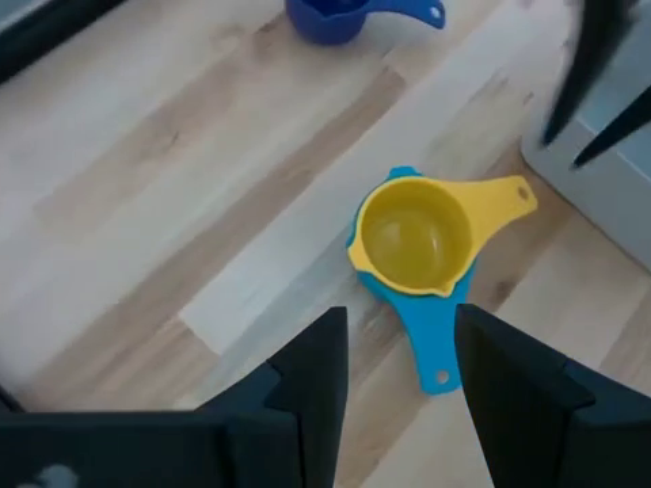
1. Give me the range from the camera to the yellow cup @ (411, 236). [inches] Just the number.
12.9
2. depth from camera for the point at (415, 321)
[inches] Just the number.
11.0
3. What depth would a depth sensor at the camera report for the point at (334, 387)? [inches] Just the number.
3.2
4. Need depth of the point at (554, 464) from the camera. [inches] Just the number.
2.4
